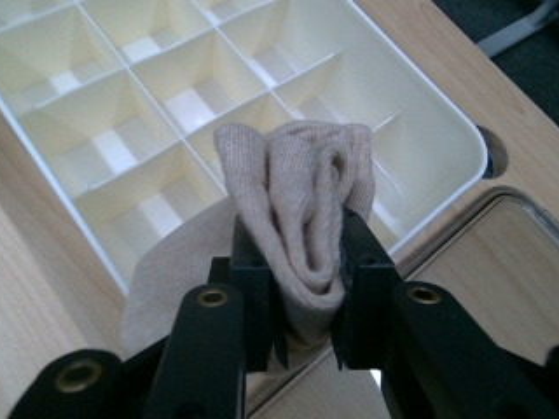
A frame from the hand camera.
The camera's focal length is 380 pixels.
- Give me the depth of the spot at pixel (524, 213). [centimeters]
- 29.3 cm
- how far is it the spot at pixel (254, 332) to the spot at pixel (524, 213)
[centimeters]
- 28.9 cm
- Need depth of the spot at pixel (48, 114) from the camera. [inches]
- 8.0 in
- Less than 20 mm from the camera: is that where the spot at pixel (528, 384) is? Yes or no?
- no
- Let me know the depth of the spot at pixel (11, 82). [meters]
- 0.237 m
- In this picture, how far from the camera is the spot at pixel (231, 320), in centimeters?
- 6.2 cm
